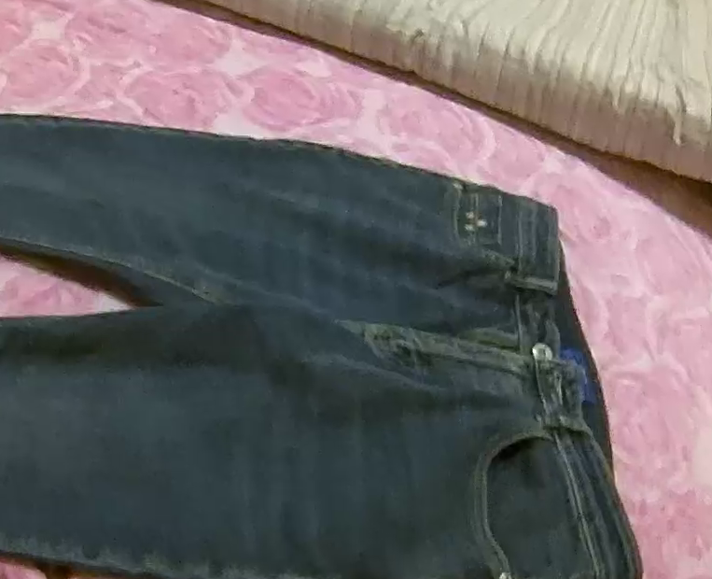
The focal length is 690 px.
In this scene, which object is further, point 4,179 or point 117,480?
point 4,179

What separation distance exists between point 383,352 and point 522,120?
1.284ft

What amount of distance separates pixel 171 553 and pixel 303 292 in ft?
0.741

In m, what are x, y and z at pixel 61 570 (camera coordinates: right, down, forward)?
(-0.176, 0.163, 0.360)

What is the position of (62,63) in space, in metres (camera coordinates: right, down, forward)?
(-0.310, -0.264, 0.688)

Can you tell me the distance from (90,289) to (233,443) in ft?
0.567

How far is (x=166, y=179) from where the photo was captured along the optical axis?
1.913 ft

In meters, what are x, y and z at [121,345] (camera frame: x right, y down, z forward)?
(-0.164, 0.036, 0.466)

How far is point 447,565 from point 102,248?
1.143 feet

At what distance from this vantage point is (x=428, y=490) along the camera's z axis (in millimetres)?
439

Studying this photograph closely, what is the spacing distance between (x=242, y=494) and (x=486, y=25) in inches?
22.44

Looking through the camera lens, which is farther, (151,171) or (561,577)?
(151,171)

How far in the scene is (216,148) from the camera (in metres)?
0.619

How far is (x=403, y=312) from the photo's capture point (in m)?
0.536

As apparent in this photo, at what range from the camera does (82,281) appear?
1.651ft

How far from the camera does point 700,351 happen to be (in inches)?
23.38

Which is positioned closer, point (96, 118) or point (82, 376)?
point (82, 376)

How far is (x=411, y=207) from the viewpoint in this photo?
61.9 centimetres

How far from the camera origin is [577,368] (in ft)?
1.762

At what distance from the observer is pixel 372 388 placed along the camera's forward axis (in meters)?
0.482

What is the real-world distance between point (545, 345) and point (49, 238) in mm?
407
